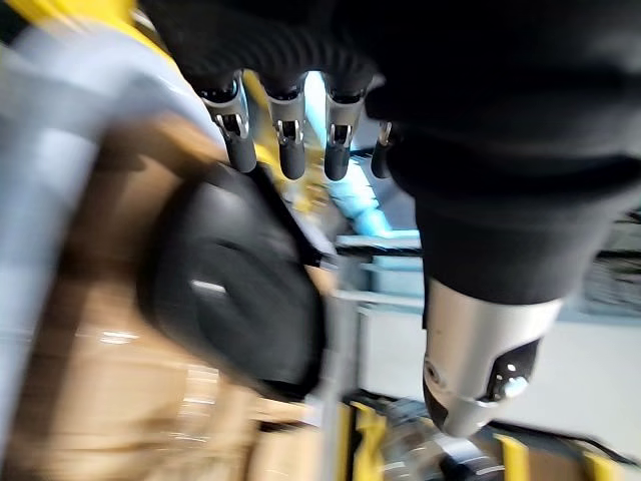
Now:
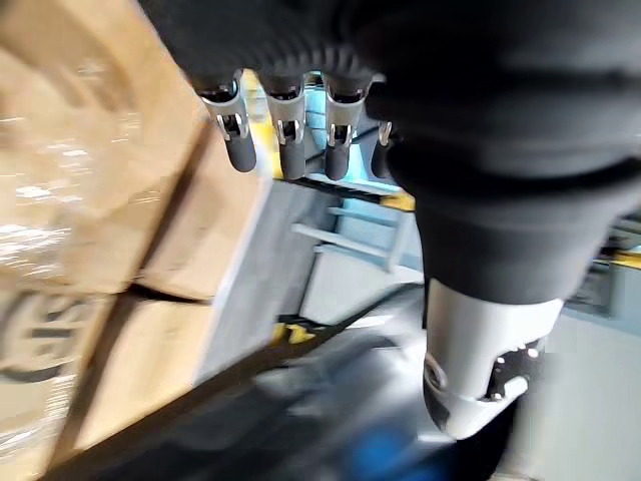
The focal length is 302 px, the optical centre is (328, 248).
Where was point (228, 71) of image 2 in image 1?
on the gripper
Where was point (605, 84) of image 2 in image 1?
on the gripper
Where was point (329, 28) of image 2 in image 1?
on the gripper
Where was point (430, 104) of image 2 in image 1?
on the gripper
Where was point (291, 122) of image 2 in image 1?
on the gripper
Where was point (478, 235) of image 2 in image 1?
on the gripper
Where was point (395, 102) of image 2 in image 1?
on the gripper
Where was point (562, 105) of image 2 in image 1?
on the gripper
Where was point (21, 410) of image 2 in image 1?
out of view
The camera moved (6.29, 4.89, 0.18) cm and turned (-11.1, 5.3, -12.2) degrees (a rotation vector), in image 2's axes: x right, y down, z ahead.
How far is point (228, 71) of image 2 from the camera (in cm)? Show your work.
In image 1: it moves with the camera, so can't triangulate
Depth by eye ≈ 8.8 cm
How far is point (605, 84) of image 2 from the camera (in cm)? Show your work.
In image 1: it moves with the camera, so can't triangulate
Depth by eye ≈ 4.6 cm
